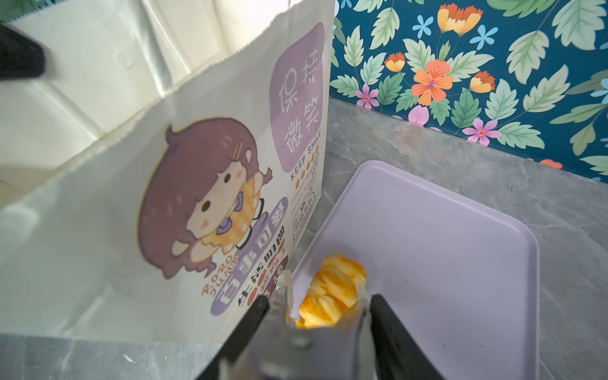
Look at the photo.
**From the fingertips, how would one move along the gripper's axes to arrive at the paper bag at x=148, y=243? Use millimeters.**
63 millimetres left / 34 millimetres up / 0 millimetres back

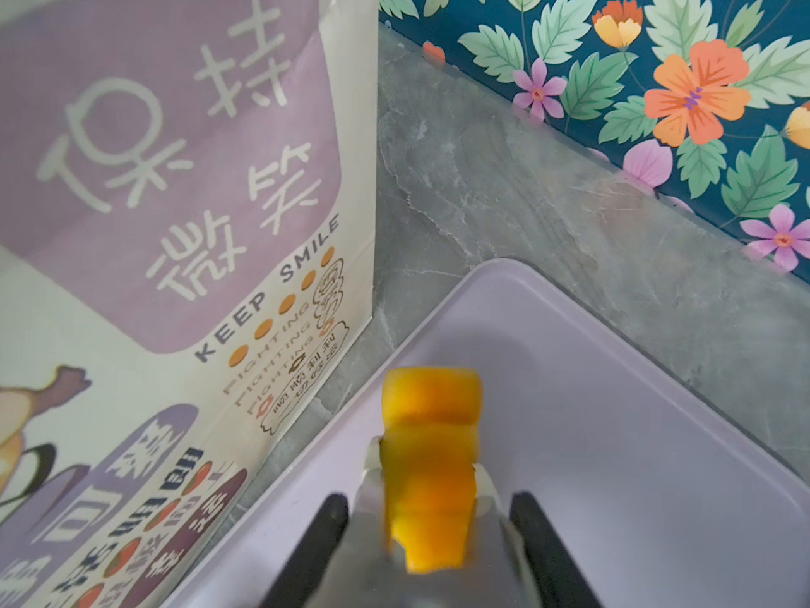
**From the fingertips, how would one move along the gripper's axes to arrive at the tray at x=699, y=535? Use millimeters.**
167 millimetres right / 157 millimetres down / 102 millimetres forward

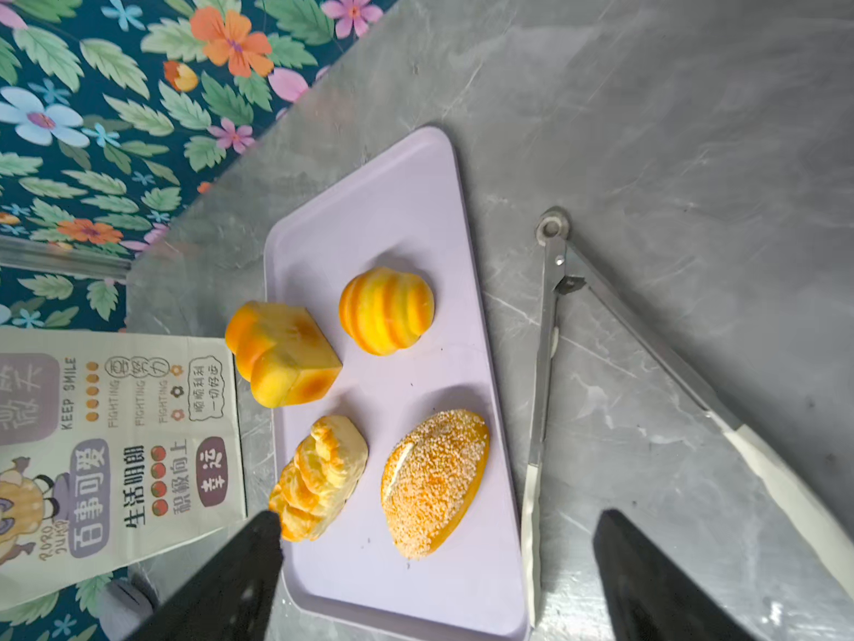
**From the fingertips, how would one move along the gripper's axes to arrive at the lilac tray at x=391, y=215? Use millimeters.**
37 millimetres left / 16 millimetres up / 288 millimetres forward

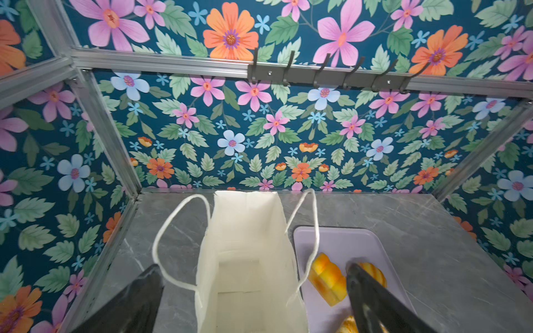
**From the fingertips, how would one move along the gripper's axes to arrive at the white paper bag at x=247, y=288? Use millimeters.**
25 millimetres left / 355 millimetres down / 214 millimetres forward

